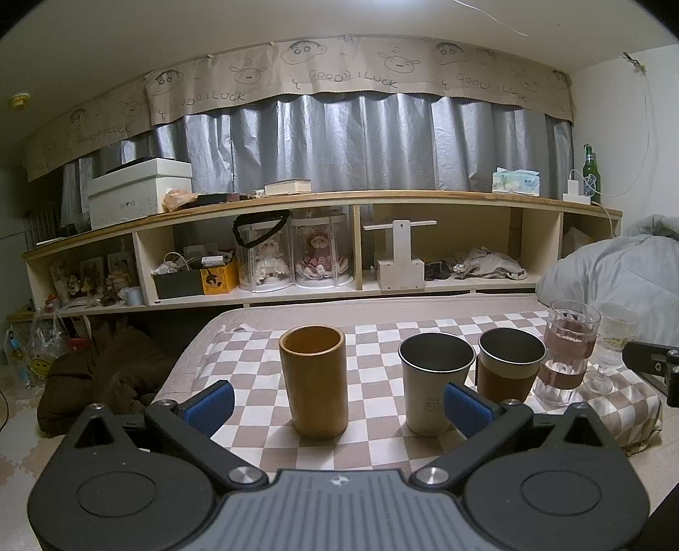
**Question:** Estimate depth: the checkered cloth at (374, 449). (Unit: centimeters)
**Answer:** 33.1

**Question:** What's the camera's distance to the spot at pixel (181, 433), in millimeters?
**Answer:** 78

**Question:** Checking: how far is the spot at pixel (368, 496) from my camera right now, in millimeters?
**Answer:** 53

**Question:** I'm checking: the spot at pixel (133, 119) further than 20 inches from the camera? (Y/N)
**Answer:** Y.

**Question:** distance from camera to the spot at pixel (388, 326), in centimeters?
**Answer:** 61.2

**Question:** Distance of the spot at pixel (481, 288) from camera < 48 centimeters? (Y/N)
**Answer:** N.

